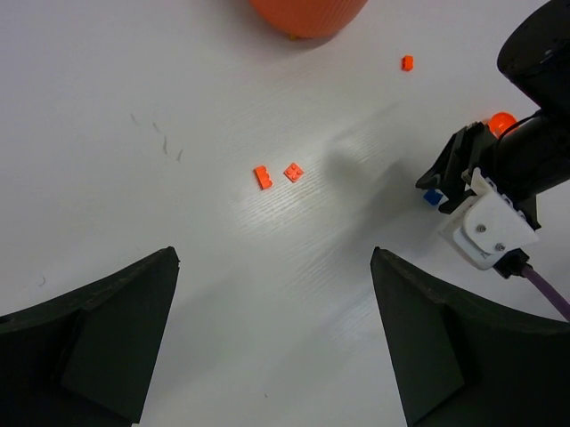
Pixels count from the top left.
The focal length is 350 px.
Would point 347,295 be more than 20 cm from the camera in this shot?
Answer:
yes
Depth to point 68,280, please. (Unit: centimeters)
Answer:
~32.1 cm
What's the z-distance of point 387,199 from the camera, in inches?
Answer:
~15.9 in
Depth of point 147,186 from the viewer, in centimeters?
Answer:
~34.4 cm
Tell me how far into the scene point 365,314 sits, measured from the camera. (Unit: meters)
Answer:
~0.388 m
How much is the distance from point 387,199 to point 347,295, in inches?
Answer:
~4.7 in
